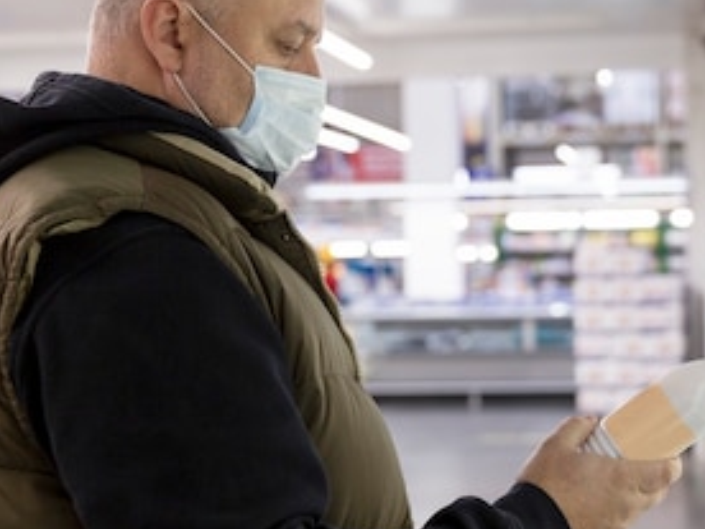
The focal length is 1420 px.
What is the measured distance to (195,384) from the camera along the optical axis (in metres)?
1.19

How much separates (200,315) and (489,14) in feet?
36.2

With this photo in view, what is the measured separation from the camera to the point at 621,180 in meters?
15.1

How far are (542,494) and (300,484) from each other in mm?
265

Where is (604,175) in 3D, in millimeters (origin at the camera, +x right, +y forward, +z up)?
(2667, 14935, 951)

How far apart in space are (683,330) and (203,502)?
11.3 m

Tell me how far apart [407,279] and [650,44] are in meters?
4.73

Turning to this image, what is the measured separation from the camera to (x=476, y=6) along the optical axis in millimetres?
11551

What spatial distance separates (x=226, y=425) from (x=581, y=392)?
1076cm

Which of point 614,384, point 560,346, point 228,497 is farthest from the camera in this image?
point 560,346

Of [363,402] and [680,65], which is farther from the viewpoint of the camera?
[680,65]

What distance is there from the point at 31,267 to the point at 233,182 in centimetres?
21

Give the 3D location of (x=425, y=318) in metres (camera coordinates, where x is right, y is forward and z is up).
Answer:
(0.75, 14.72, -0.55)

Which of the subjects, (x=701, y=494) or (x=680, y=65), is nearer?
(x=701, y=494)

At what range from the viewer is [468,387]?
1434cm

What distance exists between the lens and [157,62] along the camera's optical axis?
58.6 inches

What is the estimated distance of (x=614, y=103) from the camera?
16208 mm

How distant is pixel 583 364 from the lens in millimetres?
11664

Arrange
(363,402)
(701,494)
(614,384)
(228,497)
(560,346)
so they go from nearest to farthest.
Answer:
(228,497) → (363,402) → (701,494) → (614,384) → (560,346)

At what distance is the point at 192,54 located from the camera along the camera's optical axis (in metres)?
1.47

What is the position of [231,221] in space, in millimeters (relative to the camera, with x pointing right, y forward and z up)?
(-112, 1359, 41)

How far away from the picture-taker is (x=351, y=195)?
15.8 meters

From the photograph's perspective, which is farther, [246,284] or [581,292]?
[581,292]
